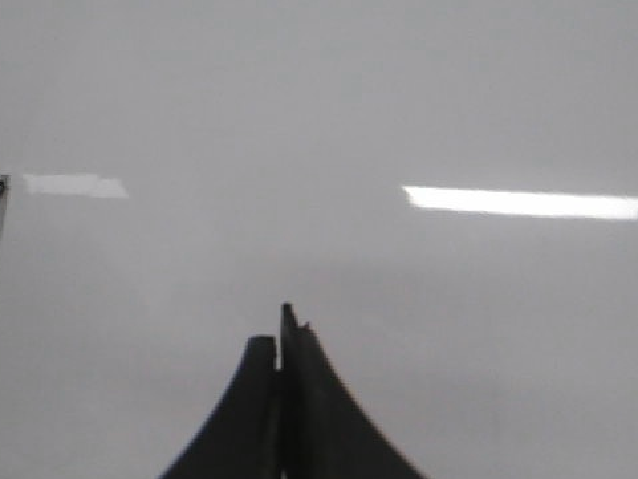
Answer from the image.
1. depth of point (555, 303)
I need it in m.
0.325 m
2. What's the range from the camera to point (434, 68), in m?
0.335 m
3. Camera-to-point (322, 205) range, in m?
0.348 m
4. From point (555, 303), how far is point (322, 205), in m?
0.122 m
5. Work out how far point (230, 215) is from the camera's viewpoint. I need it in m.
0.361 m
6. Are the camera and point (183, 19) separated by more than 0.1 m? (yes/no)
yes
